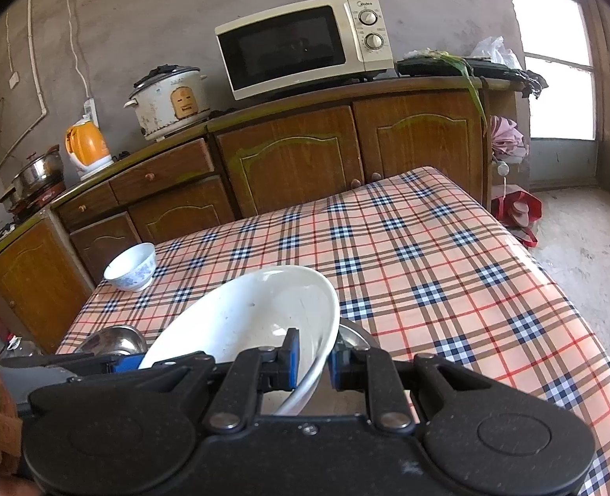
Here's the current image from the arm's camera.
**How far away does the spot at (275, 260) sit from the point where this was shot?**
about 523 millimetres

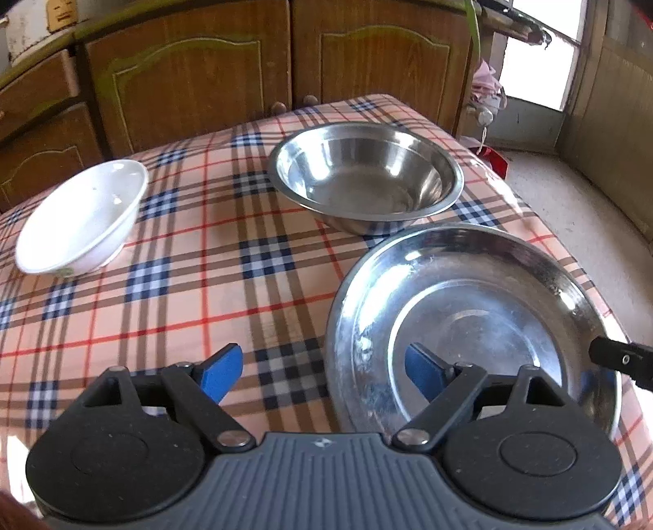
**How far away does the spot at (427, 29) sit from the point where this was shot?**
about 413 millimetres

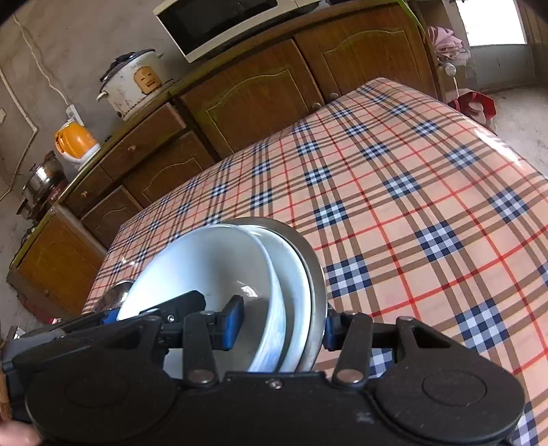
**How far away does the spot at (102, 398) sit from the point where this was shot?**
about 41 millimetres

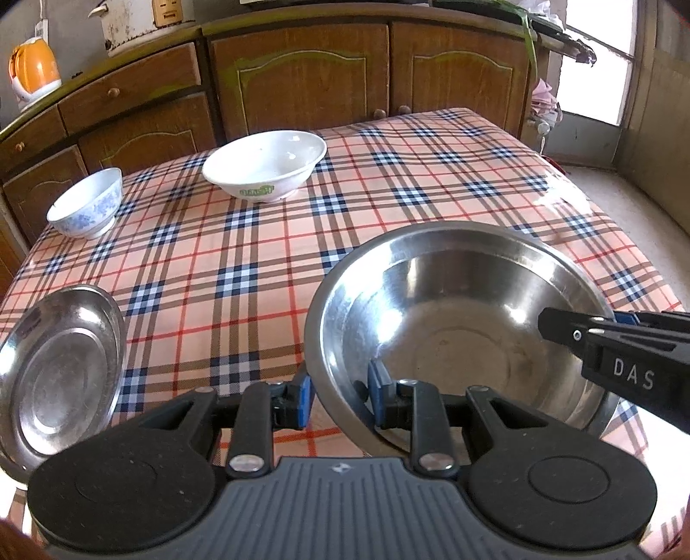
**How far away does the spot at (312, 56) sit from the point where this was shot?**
about 528 millimetres

